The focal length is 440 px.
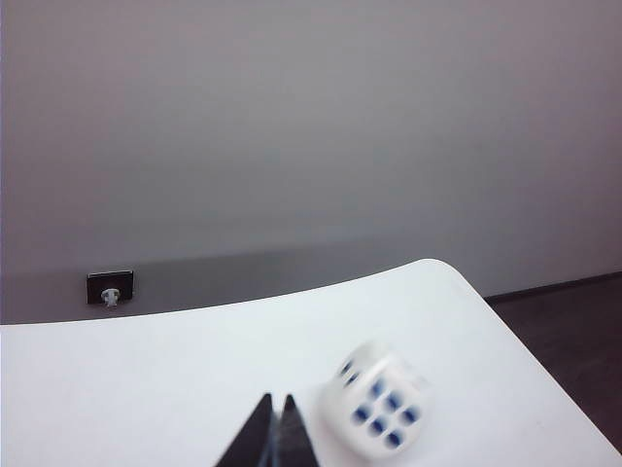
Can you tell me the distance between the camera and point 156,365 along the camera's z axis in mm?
484

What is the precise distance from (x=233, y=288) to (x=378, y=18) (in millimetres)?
682

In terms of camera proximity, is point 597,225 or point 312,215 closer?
point 312,215

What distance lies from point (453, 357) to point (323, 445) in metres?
0.244

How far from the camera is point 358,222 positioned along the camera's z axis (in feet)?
3.707

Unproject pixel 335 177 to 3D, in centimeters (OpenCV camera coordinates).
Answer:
(3.7, -12.9, 99.1)

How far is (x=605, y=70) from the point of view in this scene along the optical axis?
3.666 ft

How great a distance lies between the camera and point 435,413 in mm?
538

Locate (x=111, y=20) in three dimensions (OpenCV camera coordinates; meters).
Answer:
(-0.289, -0.297, 0.616)

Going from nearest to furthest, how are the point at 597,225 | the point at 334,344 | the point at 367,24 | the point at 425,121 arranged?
the point at 334,344 < the point at 367,24 < the point at 425,121 < the point at 597,225

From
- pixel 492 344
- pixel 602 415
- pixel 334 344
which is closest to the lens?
pixel 334 344

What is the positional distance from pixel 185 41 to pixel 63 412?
0.529 meters

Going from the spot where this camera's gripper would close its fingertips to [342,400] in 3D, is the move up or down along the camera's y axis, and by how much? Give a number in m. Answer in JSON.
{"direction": "down", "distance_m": 0.124}

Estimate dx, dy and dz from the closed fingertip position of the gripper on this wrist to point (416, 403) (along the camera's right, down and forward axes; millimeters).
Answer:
(106, 129, 345)

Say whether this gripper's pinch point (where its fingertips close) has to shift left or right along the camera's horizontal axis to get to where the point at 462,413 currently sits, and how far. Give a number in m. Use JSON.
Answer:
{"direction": "right", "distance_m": 0.186}

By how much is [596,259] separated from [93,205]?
1.954 metres

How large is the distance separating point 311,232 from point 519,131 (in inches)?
23.52

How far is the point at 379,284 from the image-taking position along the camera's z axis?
2.280 feet

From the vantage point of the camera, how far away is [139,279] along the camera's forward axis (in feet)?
3.141

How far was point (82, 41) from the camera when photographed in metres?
0.618

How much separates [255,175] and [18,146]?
39.5 cm

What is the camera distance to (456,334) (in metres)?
0.659

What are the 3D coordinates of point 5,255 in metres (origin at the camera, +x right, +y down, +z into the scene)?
(-0.559, 0.037, 0.788)

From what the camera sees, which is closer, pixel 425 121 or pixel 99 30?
pixel 99 30

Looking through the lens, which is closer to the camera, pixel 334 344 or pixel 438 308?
pixel 334 344

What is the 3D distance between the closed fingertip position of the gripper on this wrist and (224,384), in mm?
426

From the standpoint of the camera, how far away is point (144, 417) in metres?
0.438
